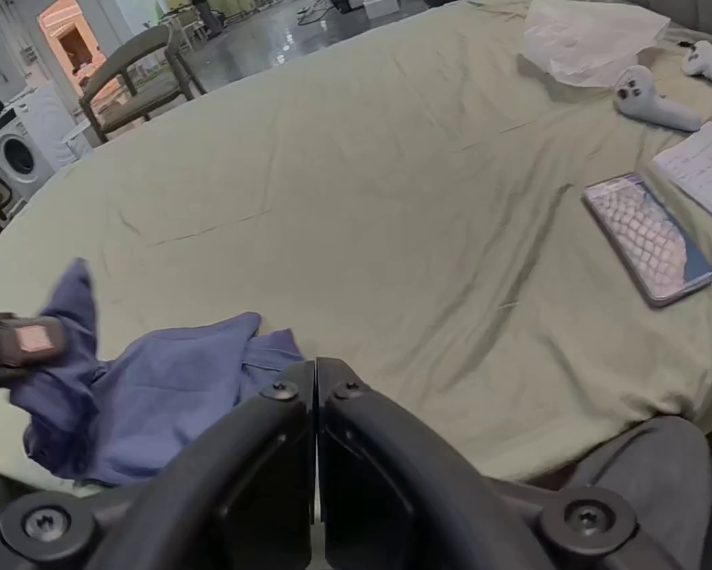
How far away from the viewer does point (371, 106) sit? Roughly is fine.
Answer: 617 mm
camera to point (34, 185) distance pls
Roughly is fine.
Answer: 2410 mm
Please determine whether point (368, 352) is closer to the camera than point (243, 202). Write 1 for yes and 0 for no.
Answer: 1
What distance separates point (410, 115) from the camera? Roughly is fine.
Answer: 557 mm
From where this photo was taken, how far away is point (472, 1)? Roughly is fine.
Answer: 886 mm
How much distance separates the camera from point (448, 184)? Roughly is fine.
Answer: 429 mm
